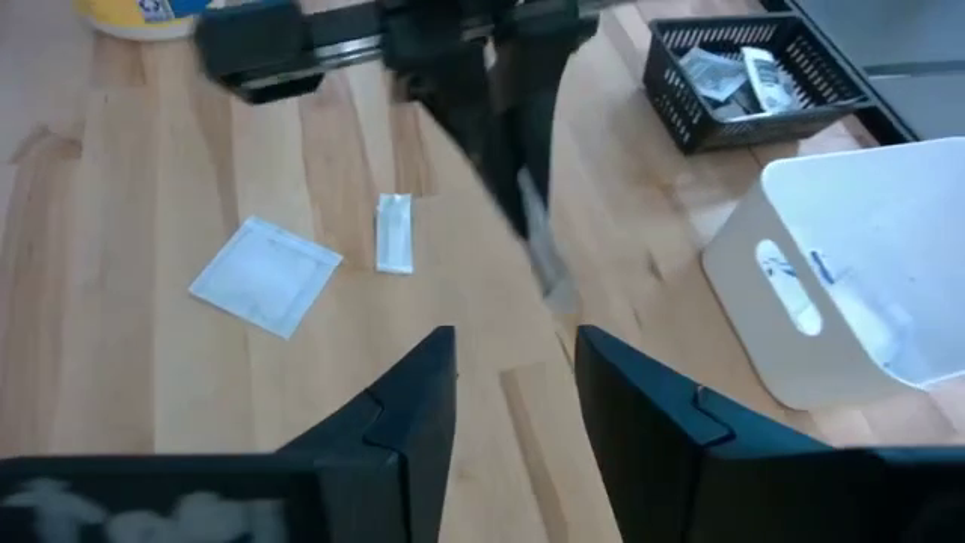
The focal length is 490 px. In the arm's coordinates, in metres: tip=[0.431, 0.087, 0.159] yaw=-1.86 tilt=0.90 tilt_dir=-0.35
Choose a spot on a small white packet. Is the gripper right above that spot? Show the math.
Small white packet: at (394, 211)
Spot straight below the gripper: (472, 472)
Gap right in the image ~ -0.055 m
Gap up in the image ~ 0.159 m
Image right, in the arm's axes = (cos(yaw), sin(yaw)) = (cos(-1.86), sin(-1.86)) = (-0.285, -0.958)
Image up, in the arm's axes = (-sin(yaw), cos(yaw)) = (0.958, -0.285)
Move = gap right * image right + gap up * image up = -0.055 * (-0.285, -0.958) + 0.159 * (0.958, -0.285) = (0.168, 0.007) m
New position = tip + move = (0.431, 0.087) + (0.168, 0.007) = (0.599, 0.094) m
Length of the move = sqrt(0.168**2 + 0.007**2) = 0.168 m
Lined up (within 0.02 m)? 0.168 >= 0.02, so no
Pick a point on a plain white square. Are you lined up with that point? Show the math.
Plain white square: at (263, 279)
Spot straight below the gripper: (472, 472)
Gap right in the image ~ -0.126 m
Gap up in the image ~ 0.101 m
Image right, in the arm's axes = (cos(yaw), sin(yaw)) = (cos(-1.86), sin(-1.86)) = (-0.285, -0.958)
Image up, in the arm's axes = (-sin(yaw), cos(yaw)) = (0.958, -0.285)
Move = gap right * image right + gap up * image up = -0.126 * (-0.285, -0.958) + 0.101 * (0.958, -0.285) = (0.133, 0.092) m
New position = tip + move = (0.431, 0.087) + (0.133, 0.092) = (0.564, 0.179) m
Length of the move = sqrt(0.133**2 + 0.092**2) = 0.162 m
Lined up (within 0.02 m)? 0.162 >= 0.02, so no
